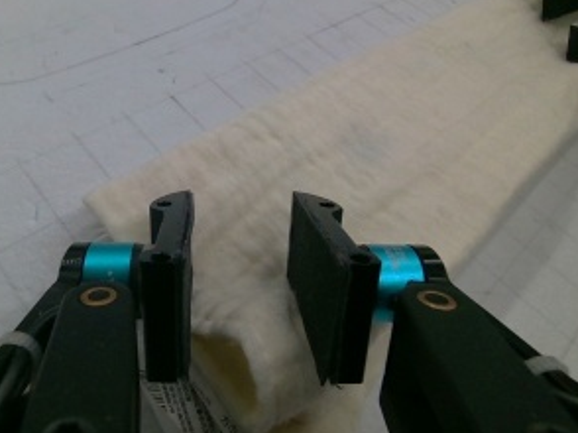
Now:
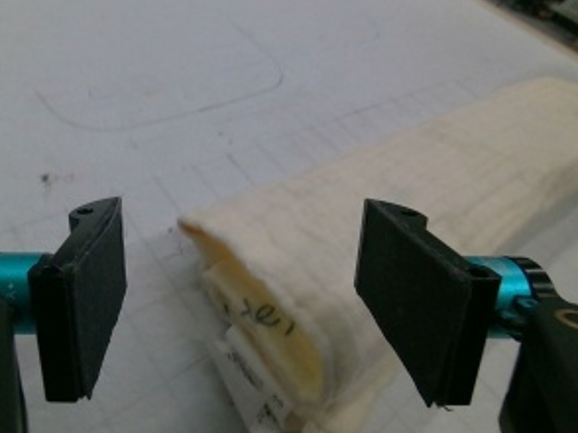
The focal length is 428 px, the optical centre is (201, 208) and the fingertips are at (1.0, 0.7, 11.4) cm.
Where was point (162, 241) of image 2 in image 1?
[83, 218]
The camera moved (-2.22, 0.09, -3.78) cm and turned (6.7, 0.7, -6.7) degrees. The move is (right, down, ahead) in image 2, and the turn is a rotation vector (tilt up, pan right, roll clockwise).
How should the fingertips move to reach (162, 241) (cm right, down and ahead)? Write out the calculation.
In image 1: (83, 218)
Lens distortion: small
Corrected for the turn = (83, 218) rotated by (-6.7, -0.7, 6.7) degrees = (73, 254)
Disparity in x = 73 - 162 = -89 px
Pixels from centre = 73 - 201 = -128 px
Depth = (focal length * move right - pixels from centre * move ahead) / disparity = (428 * (-2.22) - (-128) * (-3.78)) / (-89) = (-950.16 - 483.84) / (-89) = -1434 / (-89) = 16.1 cm
Right of the camera = (x - centre x) * depth / focal length = (162 - 201) * 16.1 / 428 = -1.5 cm
Down from the camera = (y - centre y) * depth / focal length = (241 - 208) * 16.1 / 428 = 1.2 cm
Offset = (right, down, depth) - fingertips = (-1.5, 1.2, 16.1) - (1.0, 0.7, 11.4) = (-2.5, 0.5, 4.7) cm
Would closing now pinch that exact spot? no
